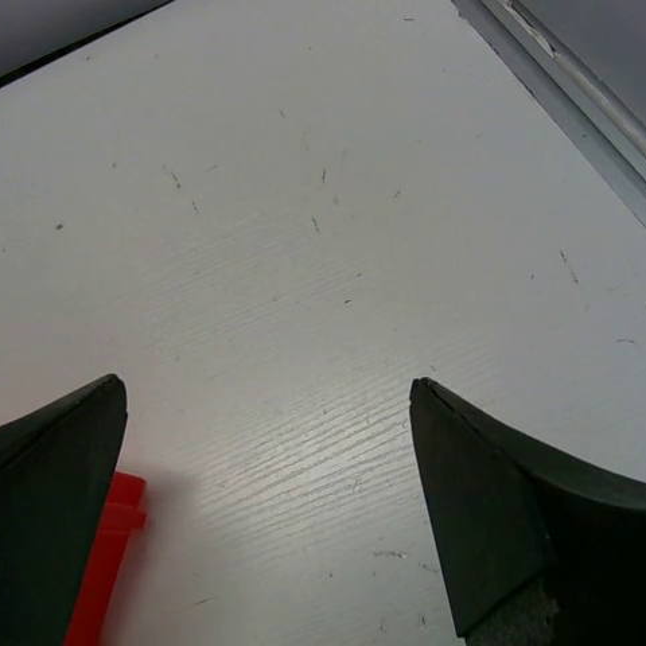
Operator: how far is the metal rail located at column 614, row 150 off the gripper centerline, left or right? No need to be exact.
Robot: 24 cm right.
Operator: How far does the TCP still need to travel forward to reach the level of the metal rail located at column 614, row 150? No need to be exact.
Robot: About 25 cm.
